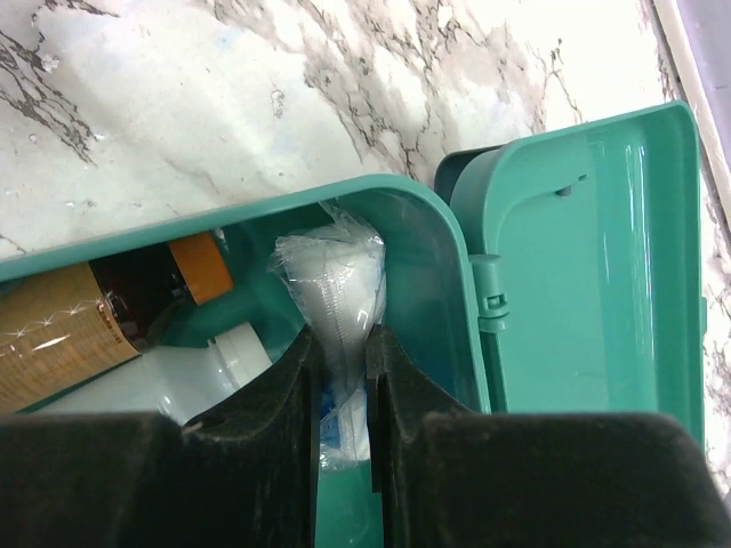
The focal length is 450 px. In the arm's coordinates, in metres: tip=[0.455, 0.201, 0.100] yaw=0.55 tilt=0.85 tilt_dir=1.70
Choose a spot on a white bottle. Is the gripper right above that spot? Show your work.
White bottle: pixel (229, 354)
Going straight down, the gripper lands at: (285, 296)
Offset right in the image ≈ -0.032 m
Offset up in the image ≈ -0.016 m
Image right, in the arm's axes = (cos(yaw), sin(yaw)) = (cos(0.55), sin(0.55)) = (0.853, 0.523)
Image up, in the arm's axes = (-sin(yaw), cos(yaw)) = (-0.523, 0.853)
Move = offset right × image right + offset up × image up = -0.032 × (0.853, 0.523) + (-0.016) × (-0.523, 0.853) = (-0.019, -0.030) m
Goal = tip + move = (0.455, 0.201) + (-0.019, -0.030) = (0.436, 0.171) m
Distance to move = √((-0.019)² + (-0.030)²) = 0.036 m
Lined up (within 0.02 m)? 0.036 ≥ 0.02, so no
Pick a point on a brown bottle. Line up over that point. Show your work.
Brown bottle: pixel (69, 331)
Going straight down, the gripper lands at: (285, 296)
Offset right in the image ≈ -0.084 m
Offset up in the image ≈ 0.001 m
Image right, in the arm's axes = (cos(yaw), sin(yaw)) = (cos(0.55), sin(0.55)) = (0.853, 0.523)
Image up, in the arm's axes = (-sin(yaw), cos(yaw)) = (-0.523, 0.853)
Move = offset right × image right + offset up × image up = -0.084 × (0.853, 0.523) + 0.001 × (-0.523, 0.853) = (-0.072, -0.043) m
Goal = tip + move = (0.455, 0.201) + (-0.072, -0.043) = (0.383, 0.158) m
Distance to move = √((-0.072)² + (-0.043)²) = 0.084 m
Lined up already (within 0.02 m)? 0.084 ≥ 0.02, so no
